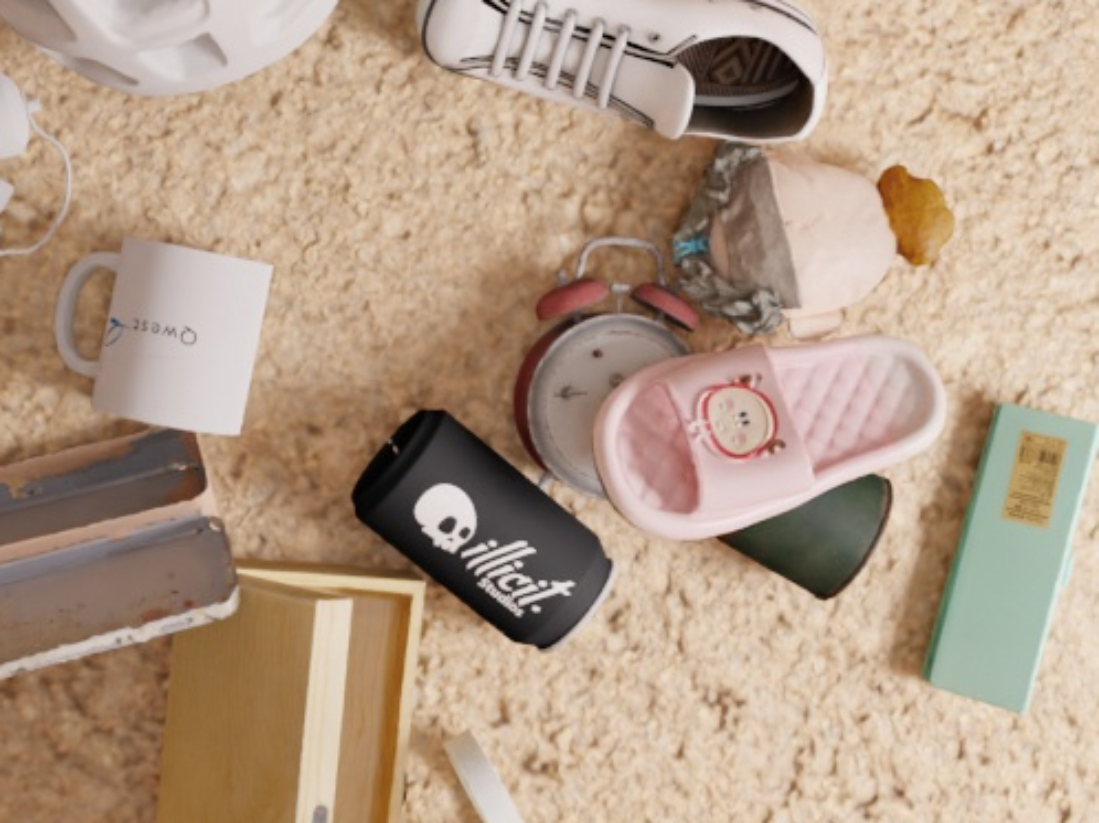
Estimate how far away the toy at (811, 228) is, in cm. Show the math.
Opposite edges: (671, 236), (951, 236)
Real span across the view ≈ 16.8 cm
Span in the image = 951 − 671 = 280 px
Focal length ≈ 2020 px
Distance = focal length × real span / span in the image = 2020 × 16.8 / 280 = 121.2 cm
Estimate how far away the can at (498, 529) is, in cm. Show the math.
Opposite edges: (380, 447), (587, 617)
Real span across the view ≈ 15.5 cm
Span in the image = √((587 − 380)² + (617 − 447)²) = 268 px
Distance = focal length × real span / span in the image = 2020 × 15.5 / 268 = 116.8 cm
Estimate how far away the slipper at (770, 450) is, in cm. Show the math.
Opposite edges: (599, 479), (935, 368)
Real span across the view ≈ 20.1 cm
Span in the image = √((935 − 599)² + (479 − 368)²) = 354 px
Distance = focal length × real span / span in the image = 2020 × 20.1 / 354 = 114.7 cm
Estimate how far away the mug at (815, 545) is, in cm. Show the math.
Opposite edges: (730, 548), (889, 481)
Real span across the view ≈ 10.4 cm
Span in the image = √((889 − 730)² + (548 − 481)²) = 173 px
Distance = focal length × real span / span in the image = 2020 × 10.4 / 173 = 121.4 cm
